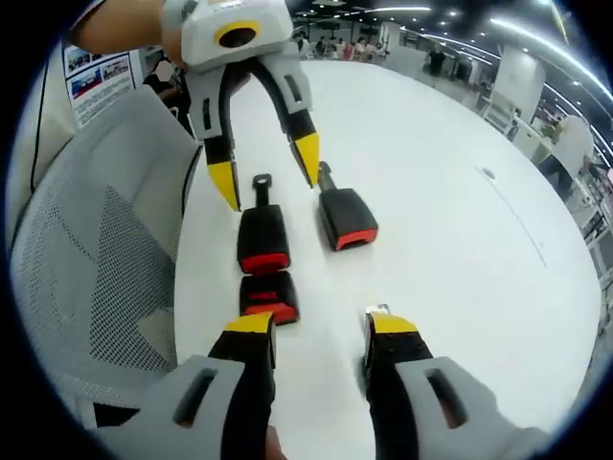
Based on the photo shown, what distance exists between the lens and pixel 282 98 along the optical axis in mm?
134

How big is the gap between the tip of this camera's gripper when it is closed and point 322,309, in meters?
0.061

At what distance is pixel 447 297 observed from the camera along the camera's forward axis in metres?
0.190

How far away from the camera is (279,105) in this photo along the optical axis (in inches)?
5.53

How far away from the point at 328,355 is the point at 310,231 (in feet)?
0.453

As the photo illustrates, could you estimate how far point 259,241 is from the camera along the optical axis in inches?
7.40

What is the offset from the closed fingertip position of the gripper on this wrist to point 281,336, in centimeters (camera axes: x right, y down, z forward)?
(-3.3, 3.6, 4.1)

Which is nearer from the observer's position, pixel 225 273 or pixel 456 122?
pixel 225 273

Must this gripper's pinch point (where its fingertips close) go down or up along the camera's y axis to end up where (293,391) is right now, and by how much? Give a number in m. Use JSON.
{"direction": "down", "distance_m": 0.079}

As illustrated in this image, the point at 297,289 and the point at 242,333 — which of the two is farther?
the point at 297,289

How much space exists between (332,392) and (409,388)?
12.7 cm

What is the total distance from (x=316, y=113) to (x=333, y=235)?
36.3 cm

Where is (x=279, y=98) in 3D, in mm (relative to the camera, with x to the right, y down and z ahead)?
(-26, -105, 135)

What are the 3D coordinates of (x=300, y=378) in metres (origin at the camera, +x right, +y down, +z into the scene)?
(-0.011, 0.130, 0.143)

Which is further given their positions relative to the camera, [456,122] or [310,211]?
[456,122]

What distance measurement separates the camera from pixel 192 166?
0.321m

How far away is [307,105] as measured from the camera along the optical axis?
0.465 feet

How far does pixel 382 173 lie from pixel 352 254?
161 mm

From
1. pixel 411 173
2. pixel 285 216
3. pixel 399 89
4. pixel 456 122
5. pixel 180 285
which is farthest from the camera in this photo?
pixel 399 89

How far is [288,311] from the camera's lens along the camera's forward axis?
15.6cm

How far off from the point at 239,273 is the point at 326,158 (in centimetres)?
22.5

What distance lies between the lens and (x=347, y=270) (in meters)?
0.211

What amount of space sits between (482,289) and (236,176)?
31.9 cm

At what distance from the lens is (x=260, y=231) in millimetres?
194

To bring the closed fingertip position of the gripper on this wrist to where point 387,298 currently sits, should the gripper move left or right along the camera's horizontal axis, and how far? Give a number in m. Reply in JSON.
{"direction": "right", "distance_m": 0.073}

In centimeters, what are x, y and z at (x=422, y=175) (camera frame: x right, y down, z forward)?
(19.4, -9.5, 31.1)

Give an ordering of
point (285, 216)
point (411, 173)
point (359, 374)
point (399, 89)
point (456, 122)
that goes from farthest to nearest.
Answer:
point (399, 89)
point (456, 122)
point (411, 173)
point (285, 216)
point (359, 374)
